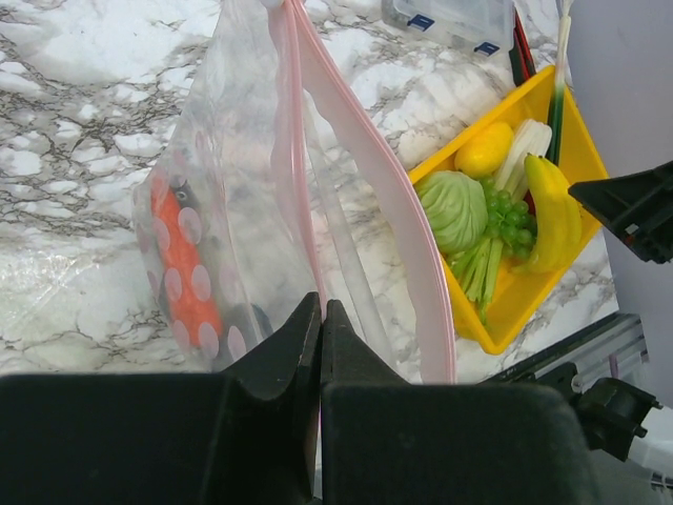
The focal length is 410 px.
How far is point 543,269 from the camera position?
545 millimetres

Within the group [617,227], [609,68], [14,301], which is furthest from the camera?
[609,68]

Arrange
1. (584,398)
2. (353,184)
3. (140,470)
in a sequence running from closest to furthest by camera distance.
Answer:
(140,470) → (353,184) → (584,398)

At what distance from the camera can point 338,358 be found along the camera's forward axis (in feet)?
0.290

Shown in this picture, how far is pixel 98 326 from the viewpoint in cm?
36.0

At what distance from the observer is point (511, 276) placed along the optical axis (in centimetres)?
60.0

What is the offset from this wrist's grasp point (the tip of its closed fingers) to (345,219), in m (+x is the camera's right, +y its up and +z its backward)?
(0.014, 0.064, -0.336)

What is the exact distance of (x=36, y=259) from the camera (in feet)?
1.122

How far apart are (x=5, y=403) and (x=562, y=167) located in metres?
0.769

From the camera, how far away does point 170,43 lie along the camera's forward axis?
40.7 centimetres

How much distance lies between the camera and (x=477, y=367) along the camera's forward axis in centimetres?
56.7

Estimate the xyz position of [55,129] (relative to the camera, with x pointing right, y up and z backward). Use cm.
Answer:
(-24.8, 11.1, -35.5)

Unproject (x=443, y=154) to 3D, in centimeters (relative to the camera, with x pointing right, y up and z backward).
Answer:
(12.2, 12.1, -48.1)

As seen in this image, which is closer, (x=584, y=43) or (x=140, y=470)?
(x=140, y=470)

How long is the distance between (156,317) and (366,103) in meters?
0.346

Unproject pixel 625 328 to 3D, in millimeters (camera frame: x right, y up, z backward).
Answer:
(521, -130, -742)

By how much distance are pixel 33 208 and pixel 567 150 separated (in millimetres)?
703

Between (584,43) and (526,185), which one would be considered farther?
(584,43)

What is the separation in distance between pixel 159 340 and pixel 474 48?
21.85 inches

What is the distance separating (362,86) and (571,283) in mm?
471

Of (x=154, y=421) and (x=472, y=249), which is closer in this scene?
(x=154, y=421)

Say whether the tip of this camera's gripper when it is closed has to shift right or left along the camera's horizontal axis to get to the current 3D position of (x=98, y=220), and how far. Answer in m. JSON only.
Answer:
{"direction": "left", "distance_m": 0.209}

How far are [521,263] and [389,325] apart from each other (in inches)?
8.49

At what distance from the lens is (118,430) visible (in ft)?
0.103

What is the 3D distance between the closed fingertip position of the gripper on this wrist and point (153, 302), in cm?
28.5

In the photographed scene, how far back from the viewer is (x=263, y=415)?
0.145 ft

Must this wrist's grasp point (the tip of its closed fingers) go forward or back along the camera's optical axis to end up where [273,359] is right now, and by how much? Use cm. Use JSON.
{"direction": "back", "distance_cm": 6.2}
